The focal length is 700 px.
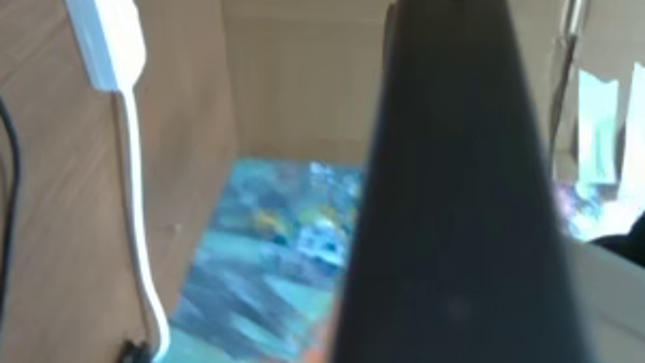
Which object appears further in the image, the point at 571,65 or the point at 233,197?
the point at 233,197

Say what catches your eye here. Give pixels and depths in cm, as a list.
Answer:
- colourful painted sheet (268, 259): 112.7 cm
- socket (109, 39): 52.6 cm

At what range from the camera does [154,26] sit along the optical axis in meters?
0.675

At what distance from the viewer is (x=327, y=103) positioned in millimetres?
939

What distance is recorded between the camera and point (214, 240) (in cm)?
111.2

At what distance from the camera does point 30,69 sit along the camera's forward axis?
47.2 cm

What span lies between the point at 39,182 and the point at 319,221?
605 millimetres

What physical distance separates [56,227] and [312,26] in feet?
1.515

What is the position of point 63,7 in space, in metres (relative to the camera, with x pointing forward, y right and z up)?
(0.505, -0.179, 0.122)

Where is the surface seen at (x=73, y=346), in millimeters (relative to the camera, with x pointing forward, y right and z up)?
(555, -189, -127)

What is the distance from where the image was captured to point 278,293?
3.845 feet

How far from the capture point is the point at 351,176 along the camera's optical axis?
100.4 cm

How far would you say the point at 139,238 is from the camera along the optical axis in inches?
25.44

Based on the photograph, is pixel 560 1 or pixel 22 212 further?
pixel 560 1

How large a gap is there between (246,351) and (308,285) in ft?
0.670

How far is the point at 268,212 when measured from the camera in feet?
3.508

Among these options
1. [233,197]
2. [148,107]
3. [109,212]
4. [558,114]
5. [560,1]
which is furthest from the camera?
[233,197]

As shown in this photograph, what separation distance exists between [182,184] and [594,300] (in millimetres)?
676
